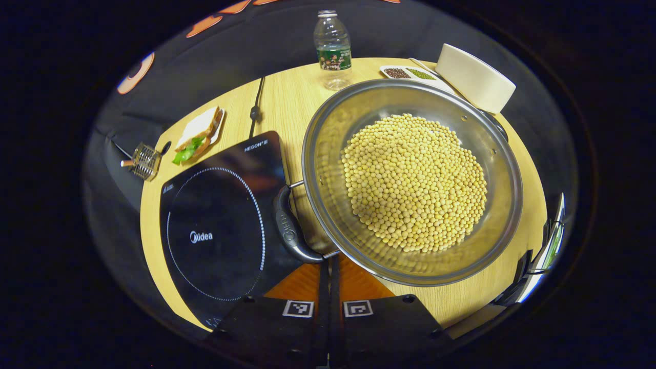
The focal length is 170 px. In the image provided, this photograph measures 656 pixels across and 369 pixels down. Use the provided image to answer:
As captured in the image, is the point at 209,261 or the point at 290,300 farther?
the point at 209,261

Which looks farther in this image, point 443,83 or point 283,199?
point 443,83

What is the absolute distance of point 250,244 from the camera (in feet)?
0.45

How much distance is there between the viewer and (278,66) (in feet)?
1.18

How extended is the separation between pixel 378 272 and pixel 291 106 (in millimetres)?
322

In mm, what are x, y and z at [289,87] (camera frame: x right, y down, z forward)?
(-88, -261, 308)

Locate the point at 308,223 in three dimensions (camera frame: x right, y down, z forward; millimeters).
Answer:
(-22, 48, 183)

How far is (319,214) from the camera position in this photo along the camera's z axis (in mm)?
115

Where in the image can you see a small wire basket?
(143, 161)

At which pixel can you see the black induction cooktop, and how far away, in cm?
(215, 236), 14.3 cm

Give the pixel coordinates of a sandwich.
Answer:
(197,136)

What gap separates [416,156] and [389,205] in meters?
0.08

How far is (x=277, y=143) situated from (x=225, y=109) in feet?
0.96

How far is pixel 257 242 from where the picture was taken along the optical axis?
0.14 metres

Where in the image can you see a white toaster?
(473, 77)

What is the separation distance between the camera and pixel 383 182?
17.5cm

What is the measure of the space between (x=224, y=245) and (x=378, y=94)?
0.27 metres

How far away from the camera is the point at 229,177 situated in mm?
172

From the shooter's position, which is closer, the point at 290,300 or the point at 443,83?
the point at 290,300

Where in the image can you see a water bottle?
[333,48]

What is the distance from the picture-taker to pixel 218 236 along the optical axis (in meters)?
0.14

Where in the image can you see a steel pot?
[318,154]

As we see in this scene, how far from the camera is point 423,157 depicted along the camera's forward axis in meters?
0.18
